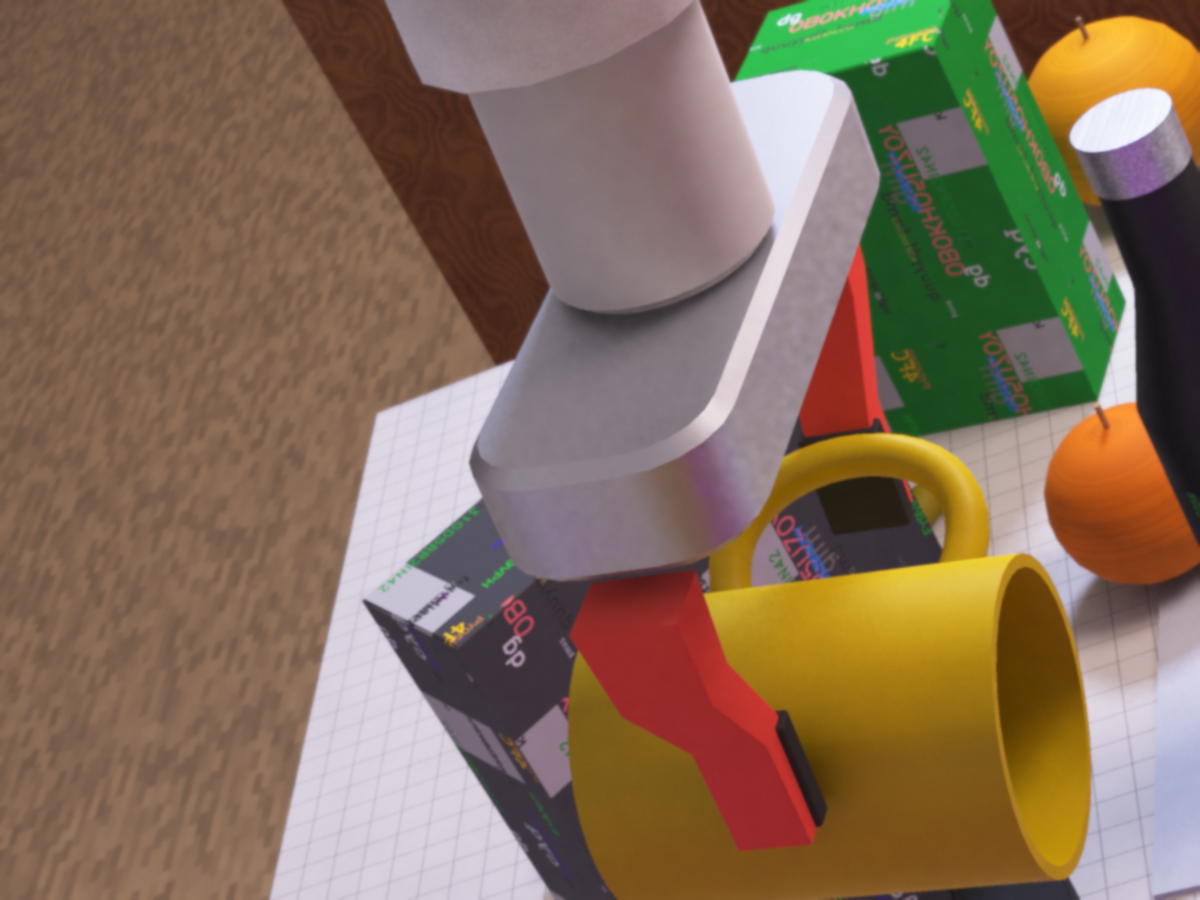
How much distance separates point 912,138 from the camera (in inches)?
44.23

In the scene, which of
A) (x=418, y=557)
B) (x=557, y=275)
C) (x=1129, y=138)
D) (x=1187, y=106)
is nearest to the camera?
(x=557, y=275)

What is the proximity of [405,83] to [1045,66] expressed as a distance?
17.48 inches

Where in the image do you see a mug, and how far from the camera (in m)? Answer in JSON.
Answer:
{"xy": [865, 716], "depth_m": 0.624}

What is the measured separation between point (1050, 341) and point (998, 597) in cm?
55.1

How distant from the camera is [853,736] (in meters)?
0.624

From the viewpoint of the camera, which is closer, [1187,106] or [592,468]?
[592,468]

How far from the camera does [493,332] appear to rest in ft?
5.490

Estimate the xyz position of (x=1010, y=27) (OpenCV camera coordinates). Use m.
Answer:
(0.213, -0.219, 1.552)

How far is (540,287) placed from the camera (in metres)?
1.655

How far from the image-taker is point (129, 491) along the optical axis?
3.156 meters

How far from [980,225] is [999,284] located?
2.8 cm

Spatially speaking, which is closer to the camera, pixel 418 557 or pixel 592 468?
pixel 592 468

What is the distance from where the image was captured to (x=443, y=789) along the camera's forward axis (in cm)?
117.0

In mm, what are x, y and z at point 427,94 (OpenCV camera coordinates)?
(-92, -189, 1593)

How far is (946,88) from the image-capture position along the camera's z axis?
1.105 metres

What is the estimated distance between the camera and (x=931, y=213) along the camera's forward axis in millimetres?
1142

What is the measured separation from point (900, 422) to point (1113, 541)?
0.193 m
